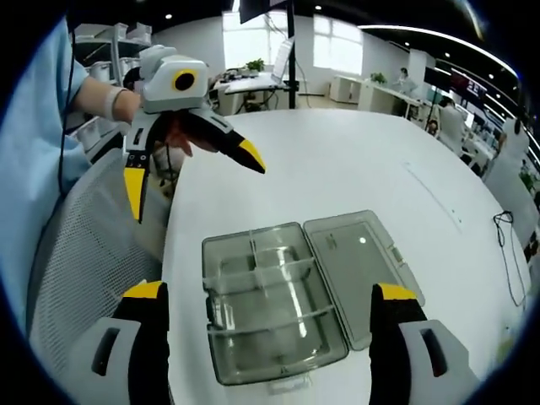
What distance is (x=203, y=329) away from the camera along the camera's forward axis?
0.157 metres

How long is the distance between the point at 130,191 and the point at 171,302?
5.82 inches

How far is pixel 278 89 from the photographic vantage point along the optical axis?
26.05 inches

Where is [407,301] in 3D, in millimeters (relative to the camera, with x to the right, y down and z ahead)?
(73, 51, 64)

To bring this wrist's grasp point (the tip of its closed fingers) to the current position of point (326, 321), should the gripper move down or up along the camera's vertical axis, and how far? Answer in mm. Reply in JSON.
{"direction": "down", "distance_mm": 55}

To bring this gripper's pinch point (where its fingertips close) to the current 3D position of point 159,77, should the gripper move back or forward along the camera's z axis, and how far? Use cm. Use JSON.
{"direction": "back", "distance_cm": 2.3}

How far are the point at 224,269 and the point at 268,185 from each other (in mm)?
174

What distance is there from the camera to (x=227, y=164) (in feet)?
1.245

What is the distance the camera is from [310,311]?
170 mm

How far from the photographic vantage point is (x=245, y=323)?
16.4cm

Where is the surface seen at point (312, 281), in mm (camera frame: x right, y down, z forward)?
(46, 83, 182)

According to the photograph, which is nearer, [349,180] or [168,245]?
[168,245]

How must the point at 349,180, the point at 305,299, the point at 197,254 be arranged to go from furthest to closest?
the point at 349,180, the point at 197,254, the point at 305,299

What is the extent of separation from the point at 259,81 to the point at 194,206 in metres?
0.833

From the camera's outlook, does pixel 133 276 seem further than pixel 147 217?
No

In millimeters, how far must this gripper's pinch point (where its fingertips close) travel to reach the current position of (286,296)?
74

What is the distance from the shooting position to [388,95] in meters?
2.508

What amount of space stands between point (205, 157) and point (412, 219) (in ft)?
1.557

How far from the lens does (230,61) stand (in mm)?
3180

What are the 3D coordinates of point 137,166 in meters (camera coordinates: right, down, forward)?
(-0.111, -0.033, 0.117)

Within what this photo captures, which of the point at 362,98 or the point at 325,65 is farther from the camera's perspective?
the point at 325,65

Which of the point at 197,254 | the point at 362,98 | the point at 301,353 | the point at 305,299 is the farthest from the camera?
the point at 362,98

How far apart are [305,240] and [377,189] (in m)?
0.222

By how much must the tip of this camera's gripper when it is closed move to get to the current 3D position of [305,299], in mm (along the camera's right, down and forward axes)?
(36, 45, 56)

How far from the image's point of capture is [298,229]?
204 millimetres

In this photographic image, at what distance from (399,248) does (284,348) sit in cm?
21.5

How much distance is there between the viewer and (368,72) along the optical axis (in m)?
3.416
